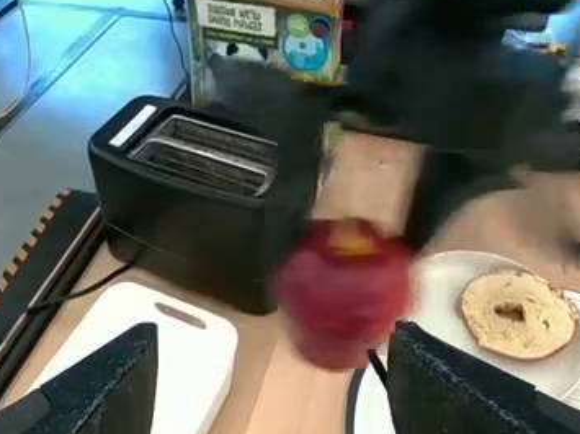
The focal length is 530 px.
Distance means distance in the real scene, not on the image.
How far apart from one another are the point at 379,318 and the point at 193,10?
40.1 centimetres

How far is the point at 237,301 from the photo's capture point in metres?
0.561

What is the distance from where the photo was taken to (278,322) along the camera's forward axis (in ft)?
1.856

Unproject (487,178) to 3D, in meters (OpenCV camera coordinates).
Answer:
(0.100, -0.019, 0.288)

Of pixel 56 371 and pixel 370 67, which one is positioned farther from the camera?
pixel 56 371

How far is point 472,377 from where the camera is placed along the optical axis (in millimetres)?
82

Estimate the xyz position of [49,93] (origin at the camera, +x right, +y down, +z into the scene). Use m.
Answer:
(-1.098, -0.566, 2.324)

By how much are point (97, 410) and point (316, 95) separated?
194 millimetres

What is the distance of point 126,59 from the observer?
2556 mm

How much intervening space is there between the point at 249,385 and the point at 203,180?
0.206 m

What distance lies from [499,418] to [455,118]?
176 mm

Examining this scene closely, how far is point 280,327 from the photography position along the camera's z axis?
561mm

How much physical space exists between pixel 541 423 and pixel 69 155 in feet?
7.120

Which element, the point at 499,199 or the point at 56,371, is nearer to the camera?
the point at 56,371

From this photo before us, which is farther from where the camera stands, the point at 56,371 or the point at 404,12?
the point at 56,371

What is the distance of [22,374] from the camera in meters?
0.497

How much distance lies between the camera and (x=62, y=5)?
9.618ft

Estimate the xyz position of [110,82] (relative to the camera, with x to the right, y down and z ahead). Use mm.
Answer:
(-839, -628, 2411)

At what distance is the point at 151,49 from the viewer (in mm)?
2639

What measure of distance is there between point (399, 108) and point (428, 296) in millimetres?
376

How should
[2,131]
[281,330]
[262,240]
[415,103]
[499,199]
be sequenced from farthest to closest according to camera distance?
[2,131], [499,199], [281,330], [262,240], [415,103]

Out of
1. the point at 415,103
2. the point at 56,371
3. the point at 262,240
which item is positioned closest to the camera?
the point at 415,103

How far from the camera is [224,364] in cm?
45.8
